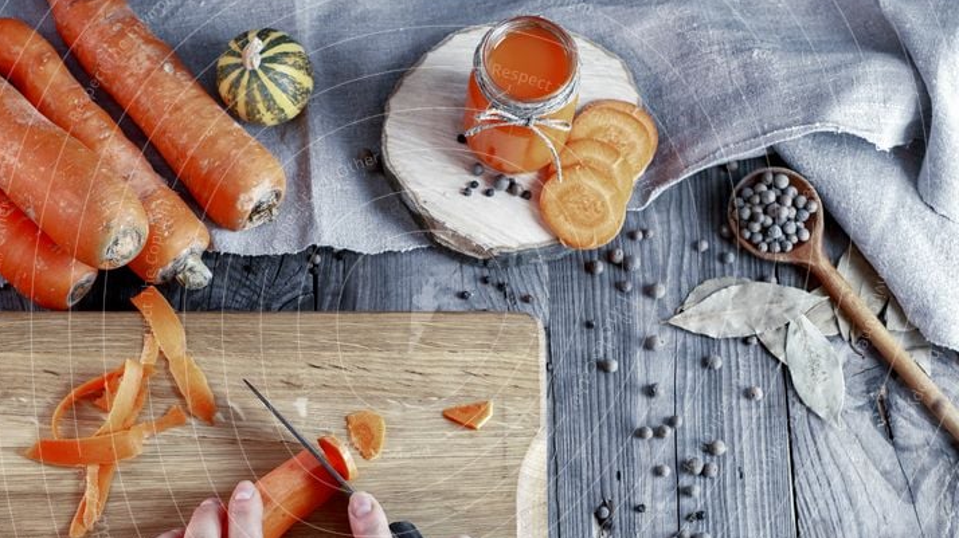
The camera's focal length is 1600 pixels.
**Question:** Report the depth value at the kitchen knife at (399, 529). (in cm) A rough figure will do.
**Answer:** Around 83 centimetres

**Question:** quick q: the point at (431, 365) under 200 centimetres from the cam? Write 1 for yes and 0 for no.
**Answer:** 1

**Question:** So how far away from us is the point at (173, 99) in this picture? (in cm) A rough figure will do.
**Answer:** Around 91 centimetres

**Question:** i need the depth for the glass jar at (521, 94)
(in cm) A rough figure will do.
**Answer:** Around 87 centimetres

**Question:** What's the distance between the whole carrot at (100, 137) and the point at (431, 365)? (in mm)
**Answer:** Around 231 millimetres

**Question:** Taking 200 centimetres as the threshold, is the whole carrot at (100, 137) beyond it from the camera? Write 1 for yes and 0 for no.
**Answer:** 0

